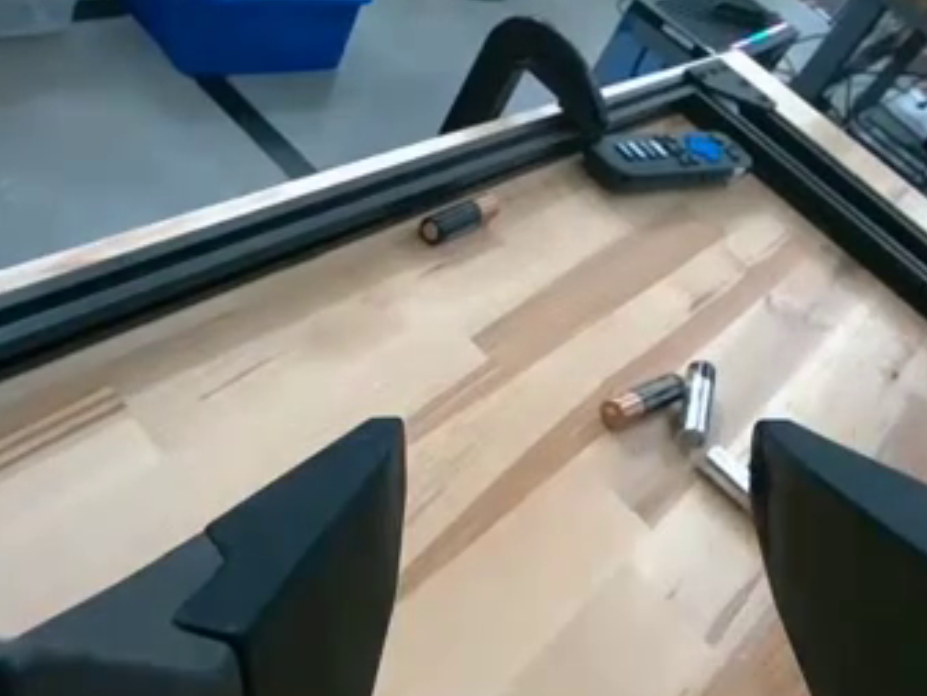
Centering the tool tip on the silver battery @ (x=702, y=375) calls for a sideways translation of 3.3 inches right.
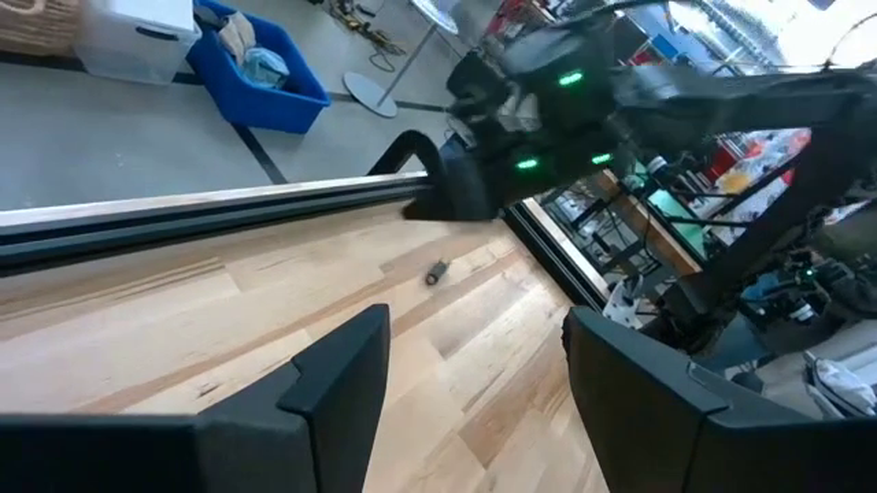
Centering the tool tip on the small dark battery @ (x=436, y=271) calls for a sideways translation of 0.7 inches left.
